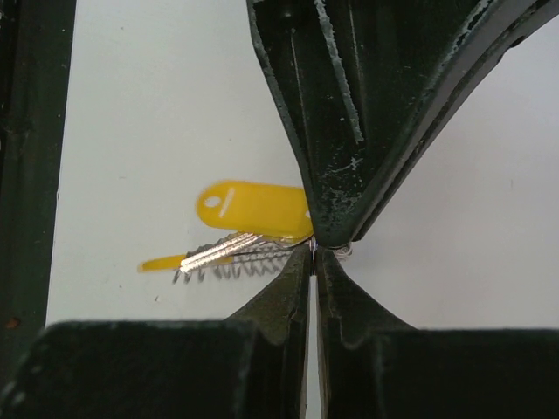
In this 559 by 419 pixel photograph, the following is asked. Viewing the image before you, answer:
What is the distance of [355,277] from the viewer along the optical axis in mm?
370

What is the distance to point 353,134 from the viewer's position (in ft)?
0.363

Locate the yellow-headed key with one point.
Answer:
[253, 210]

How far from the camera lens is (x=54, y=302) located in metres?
0.270

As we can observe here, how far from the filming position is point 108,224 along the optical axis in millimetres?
288

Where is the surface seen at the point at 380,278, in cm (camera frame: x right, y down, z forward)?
(10.5, 7.2, 38.2)

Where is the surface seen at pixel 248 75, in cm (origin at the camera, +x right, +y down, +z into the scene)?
(-2.7, -12.2, 34.6)

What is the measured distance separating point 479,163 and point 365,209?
42.8cm

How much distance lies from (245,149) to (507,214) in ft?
1.223

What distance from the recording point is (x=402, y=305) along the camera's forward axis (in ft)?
1.280

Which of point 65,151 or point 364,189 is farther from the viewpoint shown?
point 65,151

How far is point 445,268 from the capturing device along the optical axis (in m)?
0.423

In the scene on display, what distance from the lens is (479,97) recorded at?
0.481 meters

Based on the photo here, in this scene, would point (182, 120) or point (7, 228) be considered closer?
point (7, 228)

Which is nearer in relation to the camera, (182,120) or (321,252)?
(321,252)

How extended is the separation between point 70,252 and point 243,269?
0.127m

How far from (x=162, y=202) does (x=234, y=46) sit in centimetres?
15.5

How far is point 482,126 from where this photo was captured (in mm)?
477
